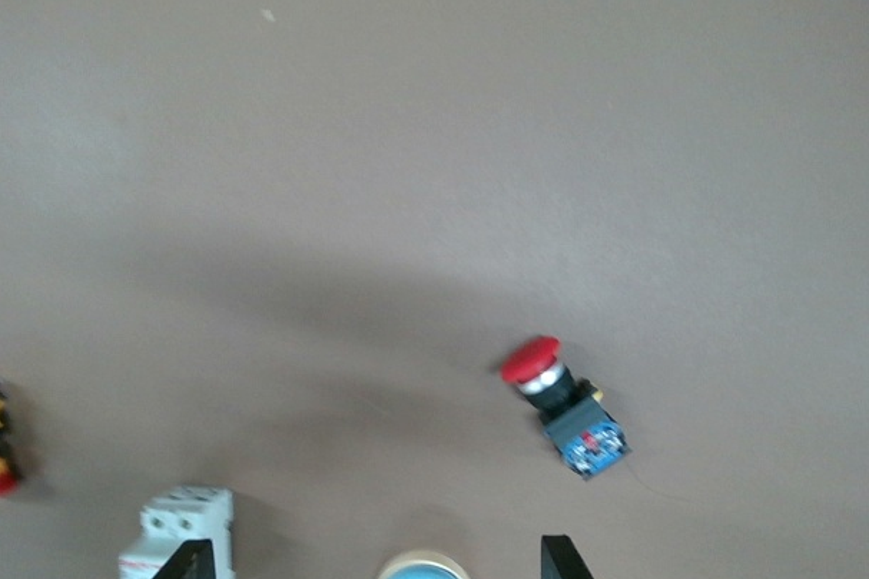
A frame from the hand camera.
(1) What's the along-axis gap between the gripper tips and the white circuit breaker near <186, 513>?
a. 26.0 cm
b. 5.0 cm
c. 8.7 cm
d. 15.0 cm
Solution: d
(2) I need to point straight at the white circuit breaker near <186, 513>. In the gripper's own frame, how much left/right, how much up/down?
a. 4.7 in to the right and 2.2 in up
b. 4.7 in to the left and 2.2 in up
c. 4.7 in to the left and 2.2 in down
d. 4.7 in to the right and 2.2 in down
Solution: c
